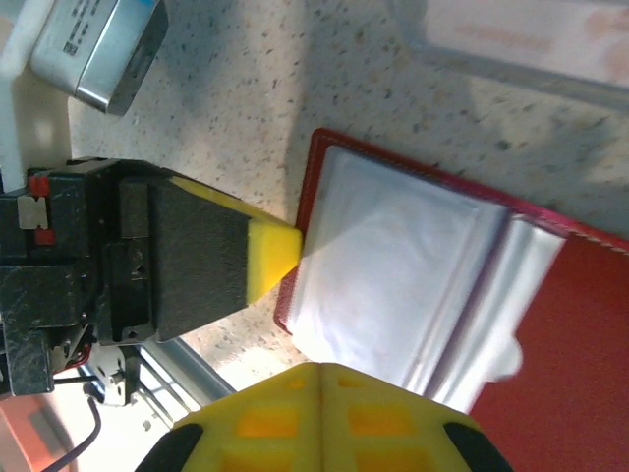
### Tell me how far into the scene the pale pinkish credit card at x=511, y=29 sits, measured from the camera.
Maybe 11.4 centimeters.

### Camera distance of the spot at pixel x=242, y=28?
That's 18.2 centimeters.

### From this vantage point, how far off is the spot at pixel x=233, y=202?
About 16.2 centimeters from the camera.

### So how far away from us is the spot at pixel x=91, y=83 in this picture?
Looks like 11.7 centimeters.

